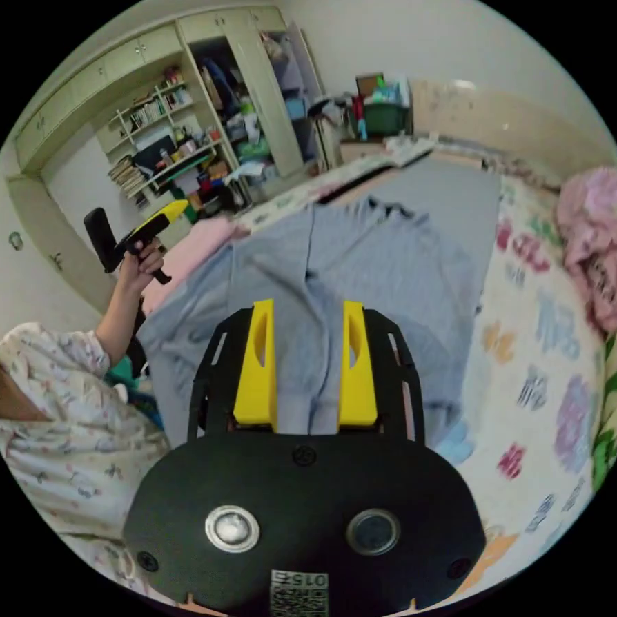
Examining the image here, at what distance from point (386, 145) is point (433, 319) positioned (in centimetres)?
156.4

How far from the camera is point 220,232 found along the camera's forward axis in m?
0.56

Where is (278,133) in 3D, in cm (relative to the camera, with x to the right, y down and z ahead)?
(-36.2, -211.6, 178.8)

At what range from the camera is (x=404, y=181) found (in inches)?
24.42

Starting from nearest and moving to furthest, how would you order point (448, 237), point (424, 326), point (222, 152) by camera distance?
point (424, 326) < point (448, 237) < point (222, 152)

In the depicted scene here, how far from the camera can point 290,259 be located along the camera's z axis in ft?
1.43

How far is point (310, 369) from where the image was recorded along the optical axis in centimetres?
26.7

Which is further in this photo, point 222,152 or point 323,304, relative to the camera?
point 222,152

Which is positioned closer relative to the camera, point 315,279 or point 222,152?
point 315,279

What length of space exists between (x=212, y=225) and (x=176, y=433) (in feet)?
1.98

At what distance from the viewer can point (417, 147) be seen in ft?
3.23

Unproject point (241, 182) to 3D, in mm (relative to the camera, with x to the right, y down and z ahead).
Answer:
(-791, -1492, 1962)

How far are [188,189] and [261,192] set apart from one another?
0.94m

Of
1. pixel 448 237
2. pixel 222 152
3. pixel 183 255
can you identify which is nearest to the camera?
pixel 448 237

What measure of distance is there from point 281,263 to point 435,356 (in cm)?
35.4

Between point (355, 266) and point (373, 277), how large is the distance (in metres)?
0.04

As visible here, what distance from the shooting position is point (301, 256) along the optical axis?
43.4cm

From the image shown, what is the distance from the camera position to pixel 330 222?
501 mm

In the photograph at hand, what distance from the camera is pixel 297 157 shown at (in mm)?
2166

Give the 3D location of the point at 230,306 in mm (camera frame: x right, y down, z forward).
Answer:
(-162, -4, 389)

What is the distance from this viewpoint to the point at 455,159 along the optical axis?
2.512 ft

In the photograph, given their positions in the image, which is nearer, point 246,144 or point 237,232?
point 237,232
